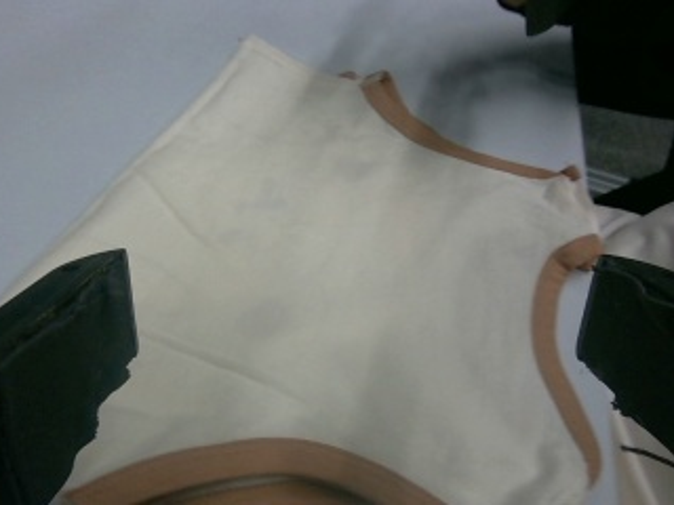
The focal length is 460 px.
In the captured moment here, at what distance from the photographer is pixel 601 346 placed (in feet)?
0.27

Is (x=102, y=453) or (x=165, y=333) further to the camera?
(x=165, y=333)

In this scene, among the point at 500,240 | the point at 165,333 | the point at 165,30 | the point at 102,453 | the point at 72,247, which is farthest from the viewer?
the point at 165,30

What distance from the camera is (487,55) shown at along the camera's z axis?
14.69 inches

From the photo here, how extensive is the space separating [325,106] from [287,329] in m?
0.17

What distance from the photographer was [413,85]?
33.1cm

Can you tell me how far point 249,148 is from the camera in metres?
0.26

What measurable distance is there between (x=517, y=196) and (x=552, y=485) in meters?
0.15

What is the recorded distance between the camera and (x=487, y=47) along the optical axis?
384 mm

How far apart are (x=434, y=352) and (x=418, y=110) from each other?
0.597 ft

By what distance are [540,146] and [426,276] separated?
0.15 meters

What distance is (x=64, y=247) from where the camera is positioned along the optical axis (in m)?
0.20

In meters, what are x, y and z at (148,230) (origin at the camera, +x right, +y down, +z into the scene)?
(-0.090, -0.011, 0.215)

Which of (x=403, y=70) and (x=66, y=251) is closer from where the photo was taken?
(x=66, y=251)

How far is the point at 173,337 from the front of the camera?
18.1cm

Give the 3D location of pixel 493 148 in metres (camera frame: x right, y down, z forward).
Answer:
(0.099, -0.066, 0.293)

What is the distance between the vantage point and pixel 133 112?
0.892ft

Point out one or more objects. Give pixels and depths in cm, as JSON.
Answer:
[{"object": "garment", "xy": [331, 276], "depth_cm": 21.2}]
